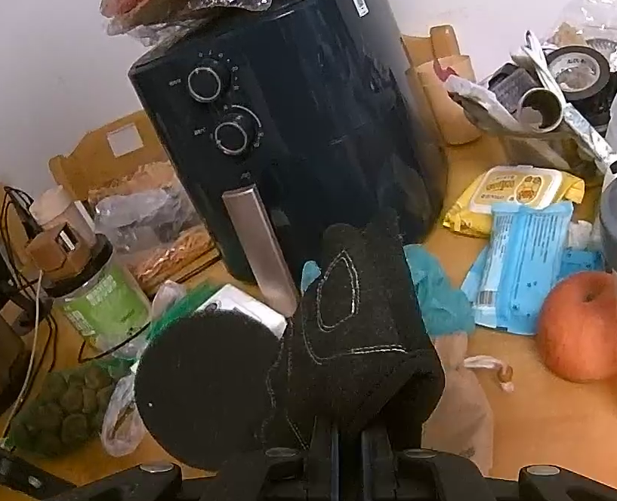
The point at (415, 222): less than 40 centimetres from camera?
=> no
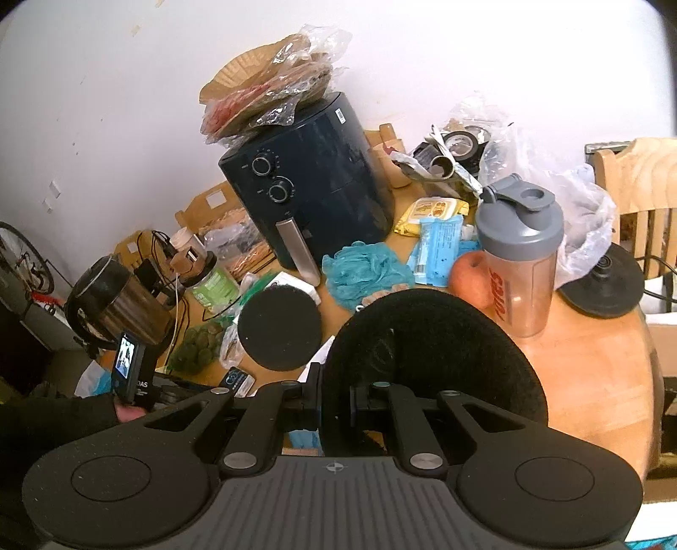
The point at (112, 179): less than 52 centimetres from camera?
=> no
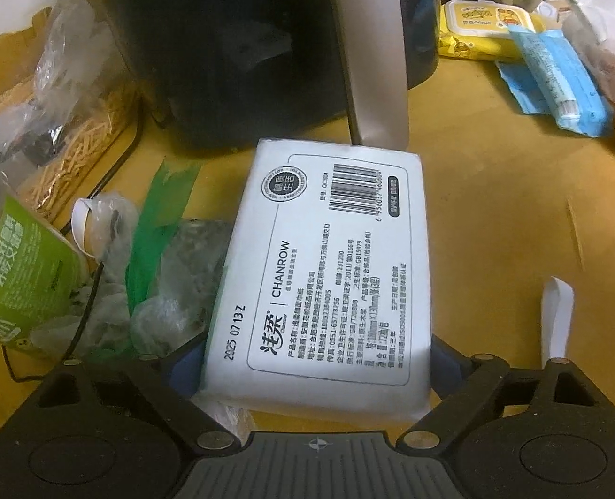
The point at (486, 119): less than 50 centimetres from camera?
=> yes
